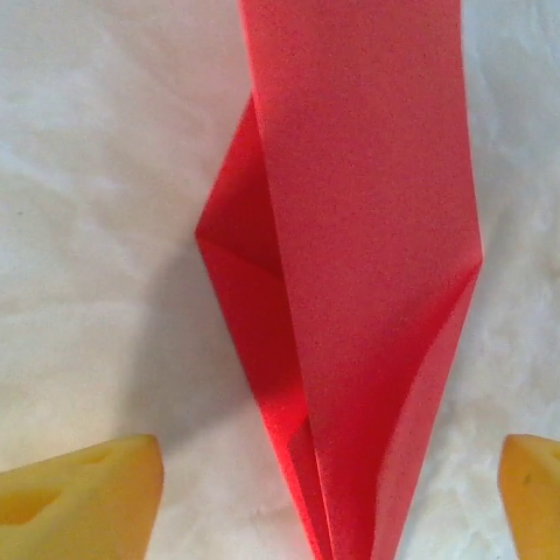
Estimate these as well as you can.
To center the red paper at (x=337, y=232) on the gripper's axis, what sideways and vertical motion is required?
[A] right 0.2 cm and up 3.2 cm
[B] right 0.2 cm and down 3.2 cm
A

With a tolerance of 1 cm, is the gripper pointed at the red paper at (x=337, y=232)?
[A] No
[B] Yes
A

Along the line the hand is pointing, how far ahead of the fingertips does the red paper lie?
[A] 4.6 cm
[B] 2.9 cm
A

